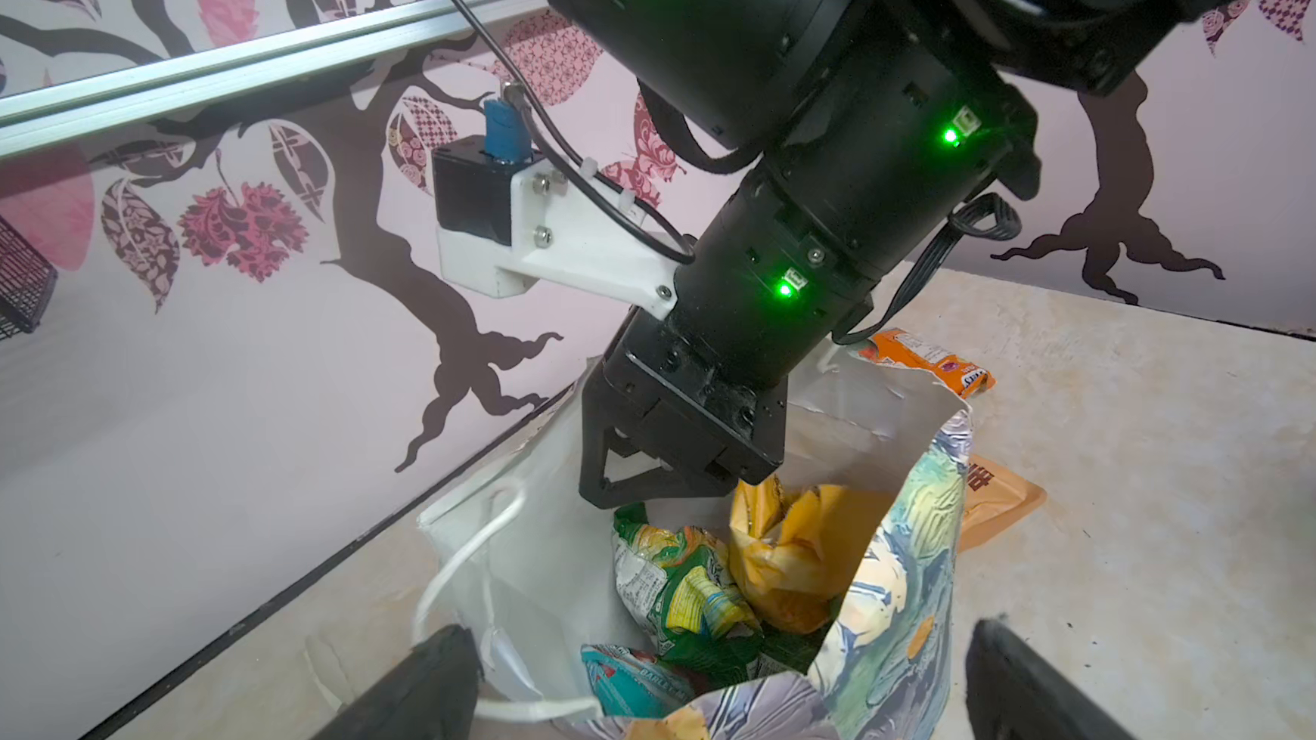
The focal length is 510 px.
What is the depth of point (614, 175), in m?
0.729
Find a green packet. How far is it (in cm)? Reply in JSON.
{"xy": [684, 599], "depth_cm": 30.2}
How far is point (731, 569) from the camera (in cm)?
30.1
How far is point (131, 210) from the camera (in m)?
0.407
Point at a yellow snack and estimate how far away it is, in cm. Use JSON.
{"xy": [799, 536], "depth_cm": 26.8}
